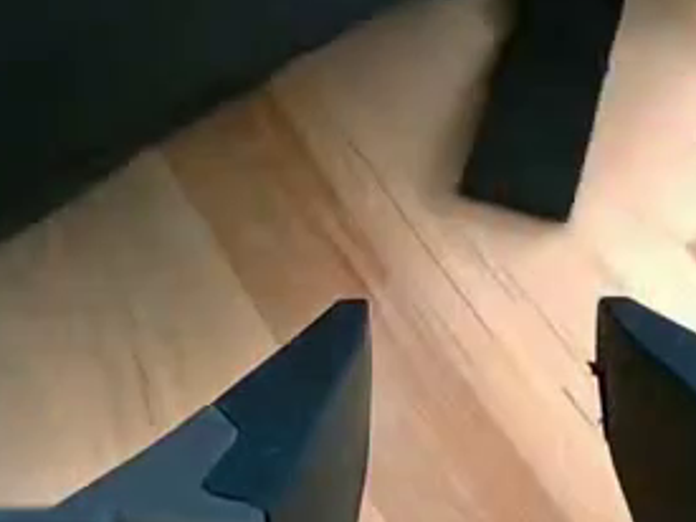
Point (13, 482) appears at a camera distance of 6.3 in.
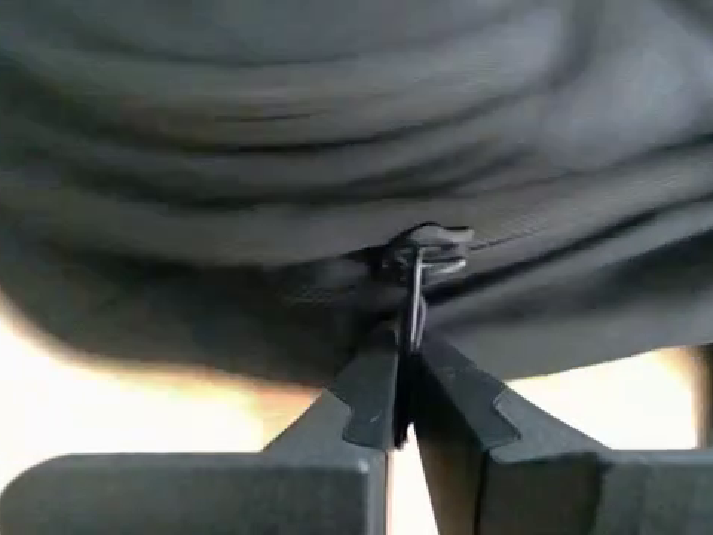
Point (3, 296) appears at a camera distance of 5.5 in.
